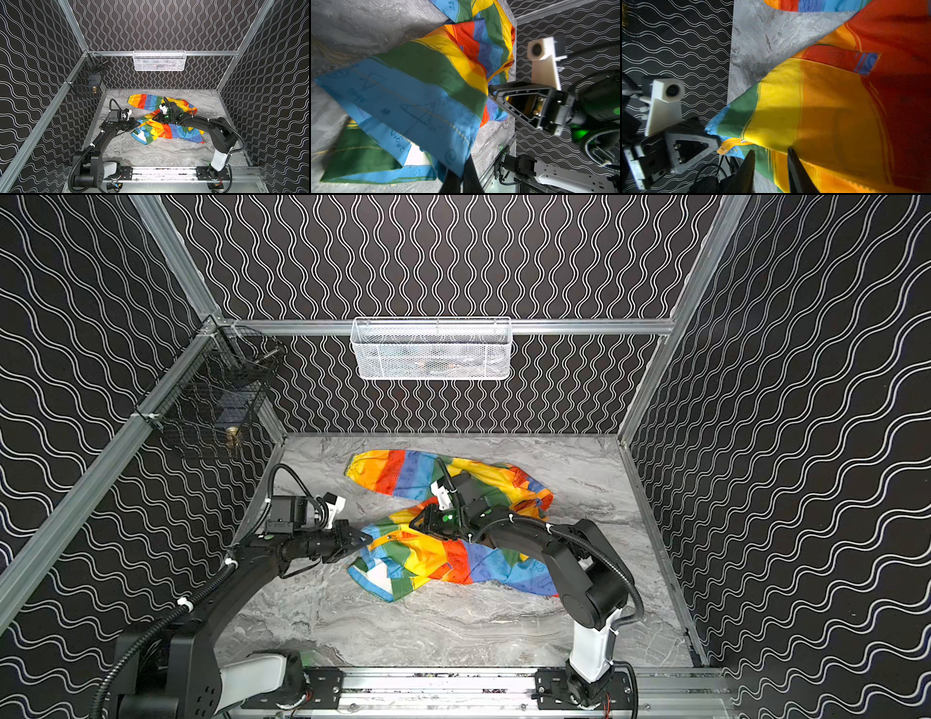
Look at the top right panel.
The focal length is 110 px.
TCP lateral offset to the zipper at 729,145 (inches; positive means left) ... +2.2
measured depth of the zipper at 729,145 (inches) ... 5.8
